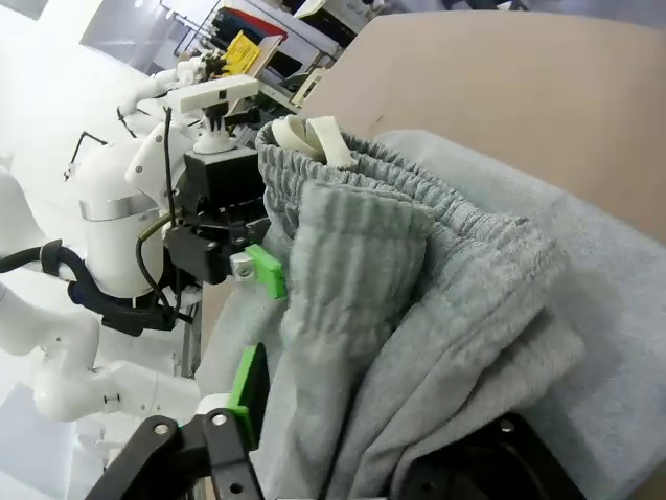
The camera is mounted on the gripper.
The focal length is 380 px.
* **distant one of the surface at (336, 98), the surface at (645, 367):** the surface at (336, 98)
* **the surface at (624, 438) z-depth:** 10.6 centimeters
* **the surface at (432, 405) or the surface at (463, 53) farther away:** the surface at (463, 53)
* **the surface at (458, 160) z distance from camera:** 26.7 centimeters
* **camera depth of the surface at (446, 430):** 8.7 centimeters
* **Euclidean distance the surface at (463, 53) to the surface at (432, 405):** 34.7 centimeters
